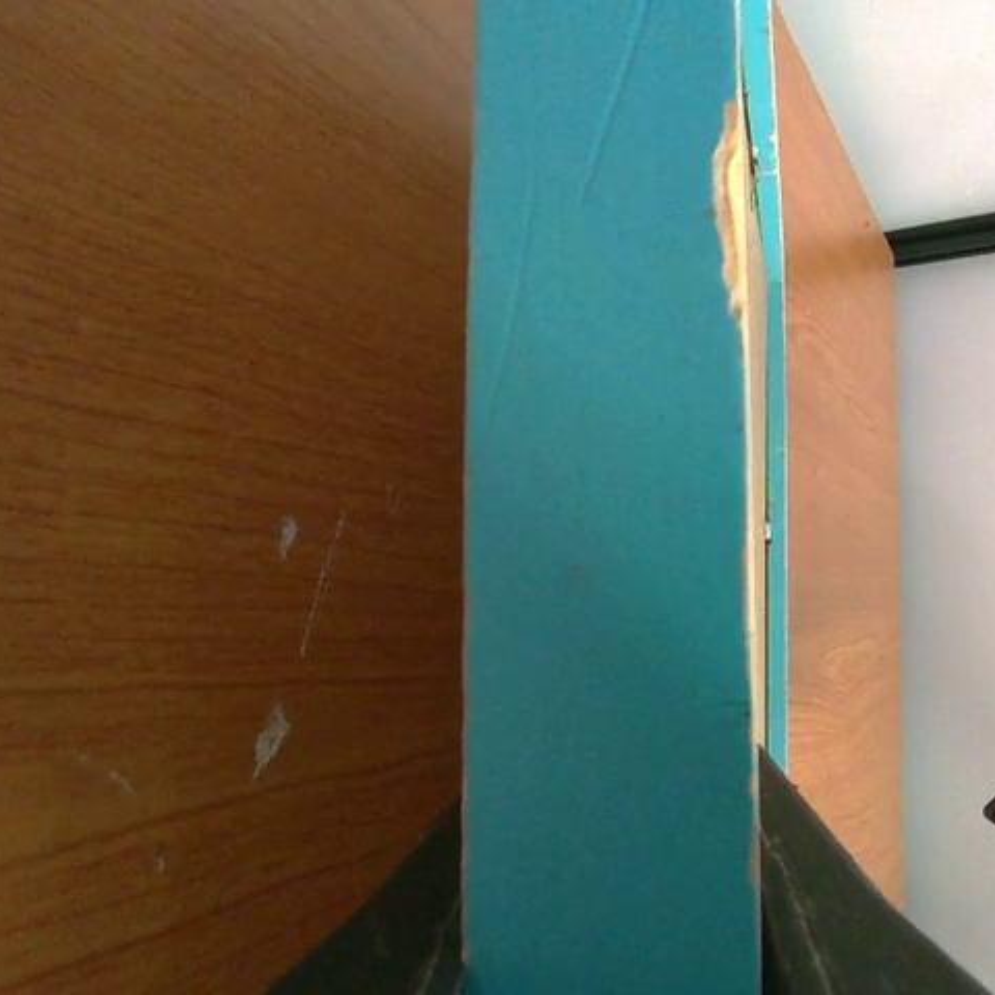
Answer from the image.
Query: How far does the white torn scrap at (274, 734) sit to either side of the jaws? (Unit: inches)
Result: 2.6 inches left.
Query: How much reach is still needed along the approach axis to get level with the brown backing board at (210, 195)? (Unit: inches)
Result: 3.2 inches.
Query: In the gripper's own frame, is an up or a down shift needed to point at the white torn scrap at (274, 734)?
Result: Down.
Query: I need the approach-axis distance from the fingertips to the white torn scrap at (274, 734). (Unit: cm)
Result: 4.7 centimeters.
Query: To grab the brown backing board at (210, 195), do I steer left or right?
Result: Left.
